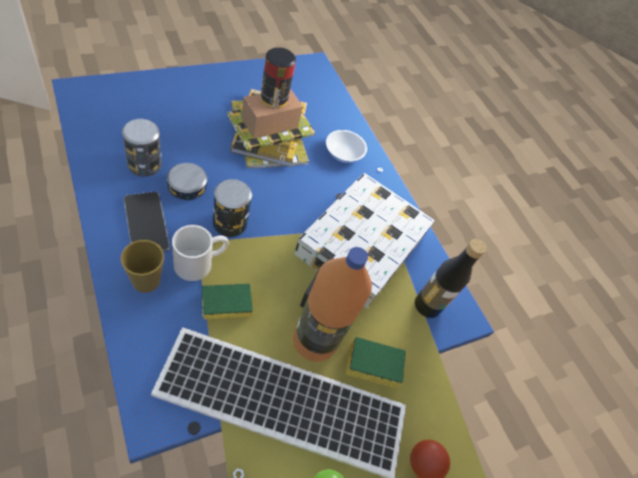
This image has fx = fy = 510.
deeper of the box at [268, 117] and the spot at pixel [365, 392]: the box at [268, 117]
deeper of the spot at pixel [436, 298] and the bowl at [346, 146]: the bowl at [346, 146]
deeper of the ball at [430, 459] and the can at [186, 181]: the can
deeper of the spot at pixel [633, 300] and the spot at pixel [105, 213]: the spot at pixel [633, 300]
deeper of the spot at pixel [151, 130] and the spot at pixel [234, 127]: the spot at pixel [234, 127]
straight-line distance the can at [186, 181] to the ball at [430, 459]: 719 millimetres
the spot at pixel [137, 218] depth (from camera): 1042 millimetres
